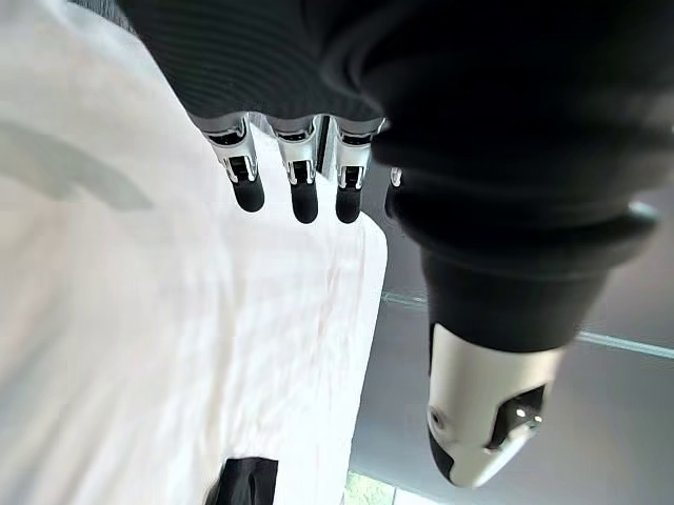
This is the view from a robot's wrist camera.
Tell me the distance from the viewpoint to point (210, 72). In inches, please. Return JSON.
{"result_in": 3}

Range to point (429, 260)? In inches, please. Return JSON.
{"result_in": 3}

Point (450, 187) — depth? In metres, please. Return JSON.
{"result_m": 0.06}

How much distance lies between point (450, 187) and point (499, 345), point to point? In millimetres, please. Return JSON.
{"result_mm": 38}

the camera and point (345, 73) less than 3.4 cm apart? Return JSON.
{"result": false}

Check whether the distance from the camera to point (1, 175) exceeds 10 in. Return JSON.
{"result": false}

